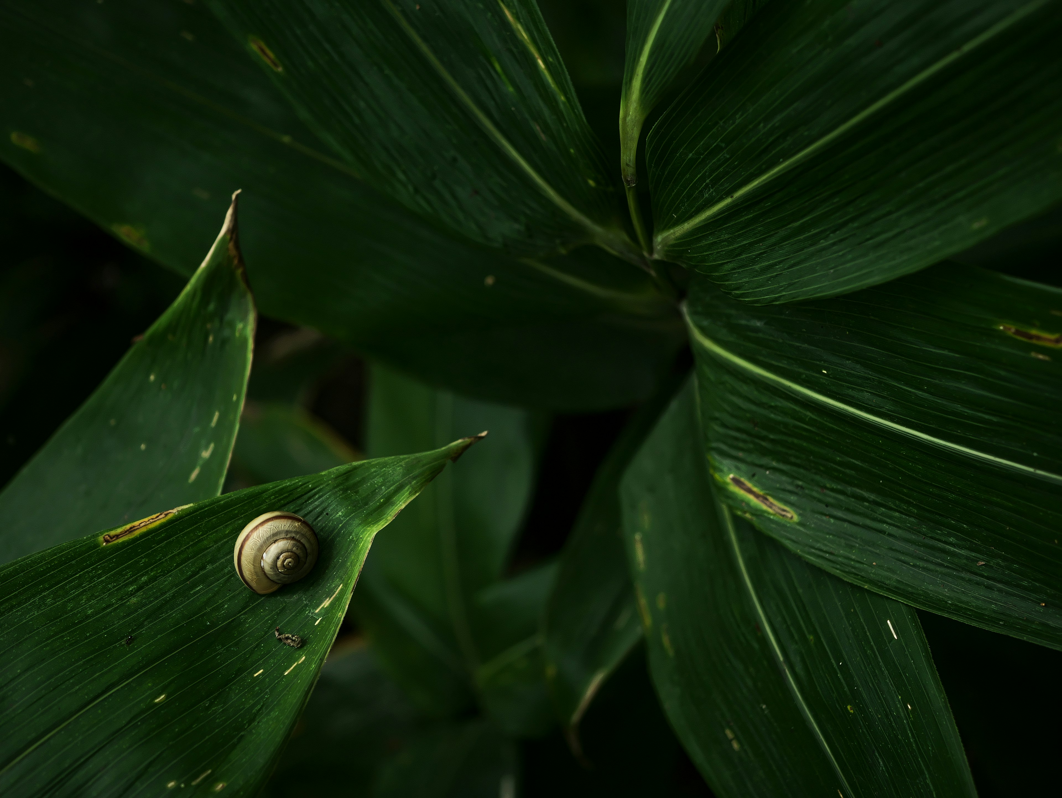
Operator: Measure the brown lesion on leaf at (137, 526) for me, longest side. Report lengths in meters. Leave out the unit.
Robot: 0.020
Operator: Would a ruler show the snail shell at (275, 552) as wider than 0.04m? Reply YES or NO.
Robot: NO.
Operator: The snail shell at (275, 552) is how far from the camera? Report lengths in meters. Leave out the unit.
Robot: 0.143
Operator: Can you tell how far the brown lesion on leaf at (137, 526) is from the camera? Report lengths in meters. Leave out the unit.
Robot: 0.153
